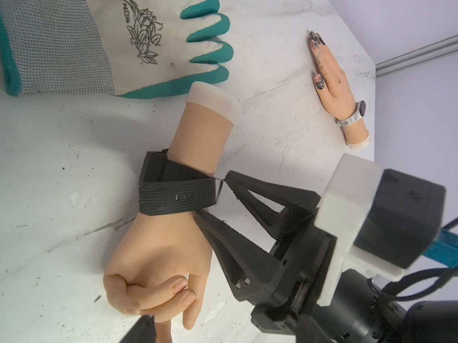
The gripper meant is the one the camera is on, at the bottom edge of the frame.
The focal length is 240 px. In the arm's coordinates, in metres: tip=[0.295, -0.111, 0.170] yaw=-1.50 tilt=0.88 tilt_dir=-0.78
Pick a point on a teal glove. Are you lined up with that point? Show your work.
Teal glove: pixel (128, 41)
Going straight down, the gripper lands at: (115, 268)
Offset right in the image ~ 0.006 m
Offset up in the image ~ 0.184 m
Image right, in the arm's axes = (cos(yaw), sin(yaw)) = (cos(-1.50), sin(-1.50)) = (0.071, -0.997)
Image up, in the arm's axes = (-sin(yaw), cos(yaw)) = (0.997, 0.071)
Move = offset right * image right + offset up * image up = 0.006 * (0.071, -0.997) + 0.184 * (0.997, 0.071) = (0.184, 0.007) m
New position = tip + move = (0.295, -0.111) + (0.184, 0.007) = (0.479, -0.104) m
Distance to move = sqrt(0.184**2 + 0.007**2) = 0.184 m
Lined up (within 0.02 m)? 0.184 >= 0.02, so no
